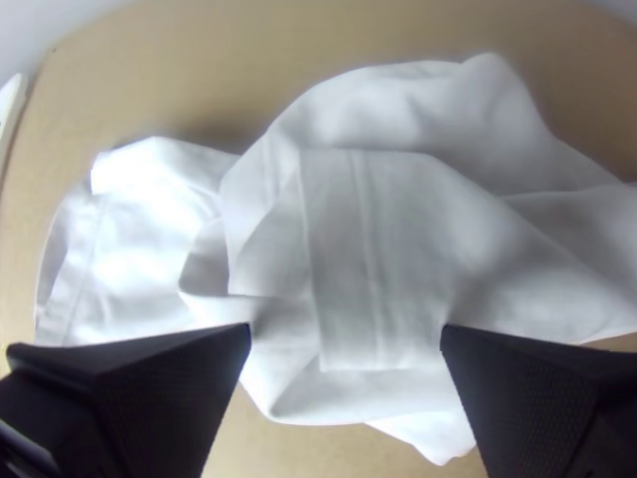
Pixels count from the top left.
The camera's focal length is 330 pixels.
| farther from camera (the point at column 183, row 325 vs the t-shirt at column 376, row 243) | The point at column 183, row 325. |
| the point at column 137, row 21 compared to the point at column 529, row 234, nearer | The point at column 529, row 234. |
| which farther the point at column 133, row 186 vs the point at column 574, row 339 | The point at column 133, row 186. |
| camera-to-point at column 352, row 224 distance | 12 cm. |
